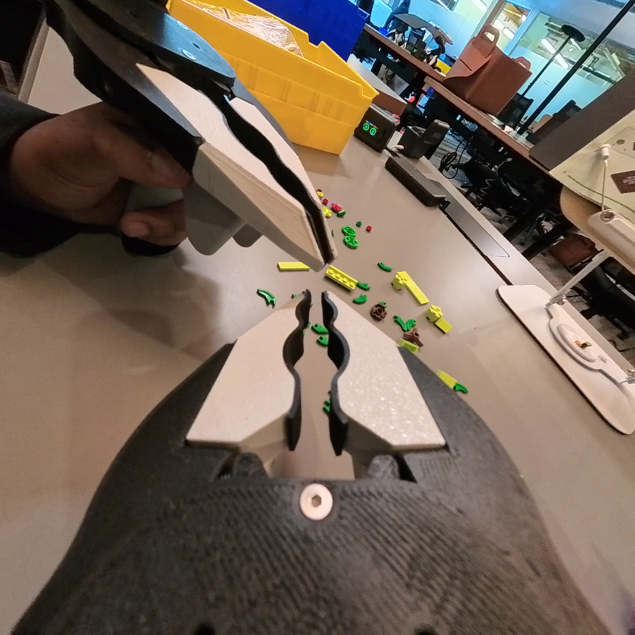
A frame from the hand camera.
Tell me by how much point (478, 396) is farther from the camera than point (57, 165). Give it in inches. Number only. 4.8
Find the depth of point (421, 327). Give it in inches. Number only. 11.0
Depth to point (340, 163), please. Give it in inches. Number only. 18.1
